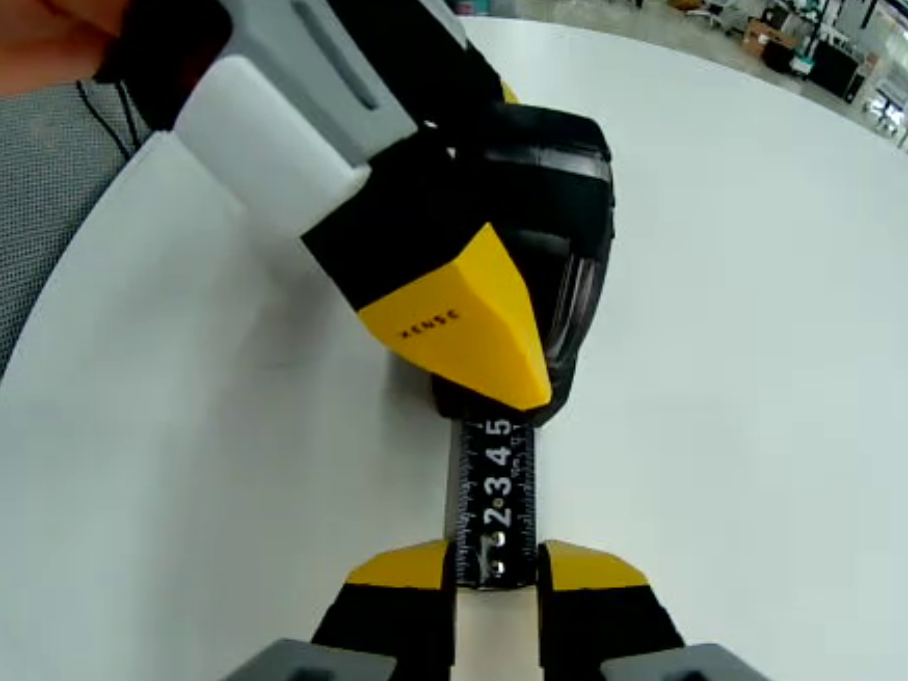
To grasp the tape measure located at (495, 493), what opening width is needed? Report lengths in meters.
Roughly 0.022 m.

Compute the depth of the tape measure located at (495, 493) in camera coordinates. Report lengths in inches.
Somewhere near 4.7 in.

